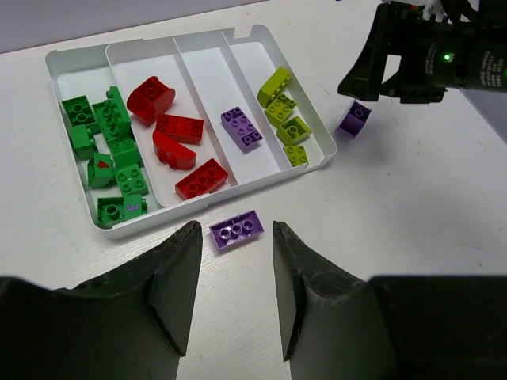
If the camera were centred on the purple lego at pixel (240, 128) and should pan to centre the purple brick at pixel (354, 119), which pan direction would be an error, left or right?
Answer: left
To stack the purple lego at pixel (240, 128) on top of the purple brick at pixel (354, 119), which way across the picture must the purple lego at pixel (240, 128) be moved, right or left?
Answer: right
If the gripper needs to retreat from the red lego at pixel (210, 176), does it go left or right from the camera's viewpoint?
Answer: right
